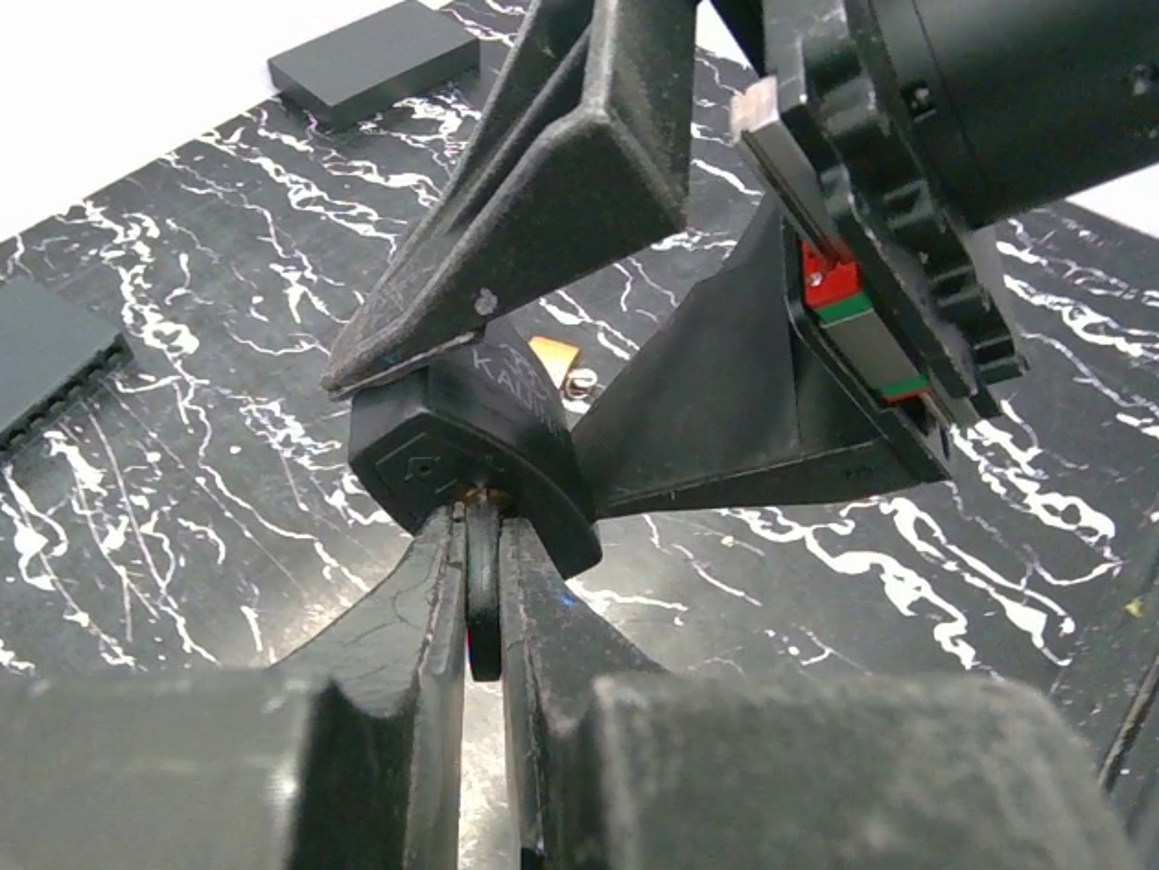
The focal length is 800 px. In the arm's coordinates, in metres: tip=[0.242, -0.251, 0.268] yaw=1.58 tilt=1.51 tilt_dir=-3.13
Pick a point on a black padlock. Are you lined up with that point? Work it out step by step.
Black padlock: at (459, 437)
Going straight down, the gripper lands at: (483, 529)
Offset right in the image ~ -0.003 m
Offset up in the image ~ 0.006 m
Image right, in the arm's axes = (cos(yaw), sin(yaw)) = (cos(1.58), sin(1.58)) = (-0.009, 1.000)
Image up, in the arm's axes = (-sin(yaw), cos(yaw)) = (-1.000, -0.009)
Move = offset right * image right + offset up * image up = -0.003 * (-0.009, 1.000) + 0.006 * (-1.000, -0.009) = (-0.006, -0.003) m
Goal = tip + move = (0.242, -0.251) + (-0.006, -0.003) = (0.236, -0.254) m
Length of the move = sqrt((-0.006)**2 + (-0.003)**2) = 0.007 m
Lined up (within 0.02 m)? 0.007 < 0.02, so yes
